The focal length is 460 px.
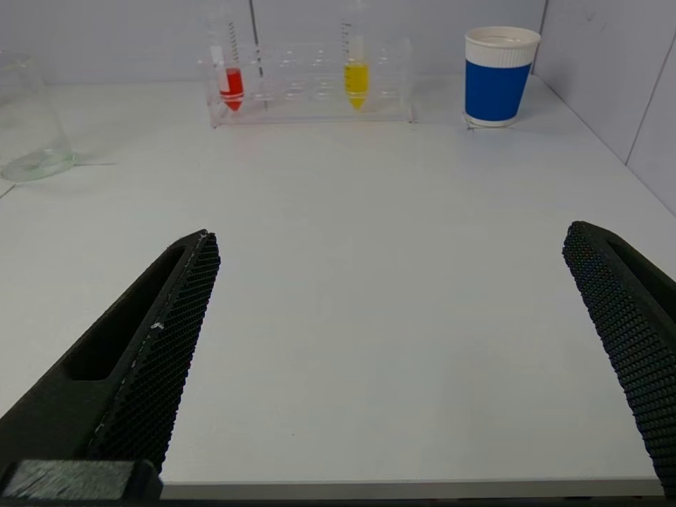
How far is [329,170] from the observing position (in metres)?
0.455

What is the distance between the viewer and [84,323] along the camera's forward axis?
1.008 ft

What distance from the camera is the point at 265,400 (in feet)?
0.830

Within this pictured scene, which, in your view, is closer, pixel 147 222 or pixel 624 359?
pixel 624 359

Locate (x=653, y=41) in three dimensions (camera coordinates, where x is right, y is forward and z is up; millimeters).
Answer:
(274, 387, 184)

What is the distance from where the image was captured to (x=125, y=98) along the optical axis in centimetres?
64.5

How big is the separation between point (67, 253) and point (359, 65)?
34.6cm

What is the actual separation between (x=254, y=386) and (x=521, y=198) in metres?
0.280

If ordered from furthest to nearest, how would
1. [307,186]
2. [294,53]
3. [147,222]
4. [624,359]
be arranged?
[294,53] → [307,186] → [147,222] → [624,359]

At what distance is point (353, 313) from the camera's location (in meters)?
0.302

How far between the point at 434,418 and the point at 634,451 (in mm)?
98

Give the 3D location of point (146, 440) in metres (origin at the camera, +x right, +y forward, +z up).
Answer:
(-0.034, 0.082, -0.033)

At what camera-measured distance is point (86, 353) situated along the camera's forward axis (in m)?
0.084

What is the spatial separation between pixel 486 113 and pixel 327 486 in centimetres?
42.7

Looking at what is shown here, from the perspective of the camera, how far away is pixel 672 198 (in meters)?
0.369

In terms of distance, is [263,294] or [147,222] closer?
[263,294]

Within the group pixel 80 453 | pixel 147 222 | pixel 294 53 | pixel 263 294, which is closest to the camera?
pixel 80 453

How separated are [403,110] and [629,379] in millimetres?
495

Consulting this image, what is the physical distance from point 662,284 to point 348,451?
0.176m

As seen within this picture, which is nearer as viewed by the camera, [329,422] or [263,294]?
[329,422]

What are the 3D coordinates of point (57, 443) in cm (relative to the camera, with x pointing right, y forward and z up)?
(-4.0, 6.6, -2.7)

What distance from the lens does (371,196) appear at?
41.3 centimetres

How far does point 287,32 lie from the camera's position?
2.115ft
